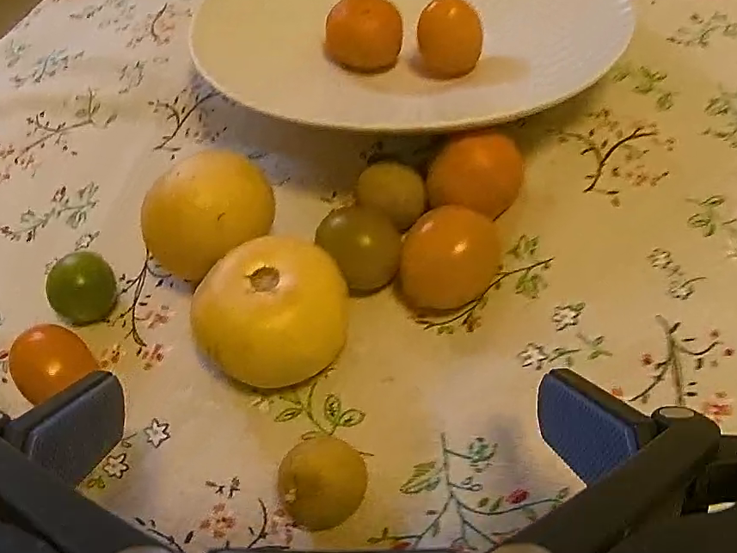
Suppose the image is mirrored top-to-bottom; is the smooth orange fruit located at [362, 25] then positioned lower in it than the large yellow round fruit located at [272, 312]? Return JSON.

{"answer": "yes"}

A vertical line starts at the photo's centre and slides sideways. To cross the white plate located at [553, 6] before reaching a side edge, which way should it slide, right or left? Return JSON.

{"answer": "right"}

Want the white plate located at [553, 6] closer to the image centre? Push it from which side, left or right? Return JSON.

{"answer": "right"}

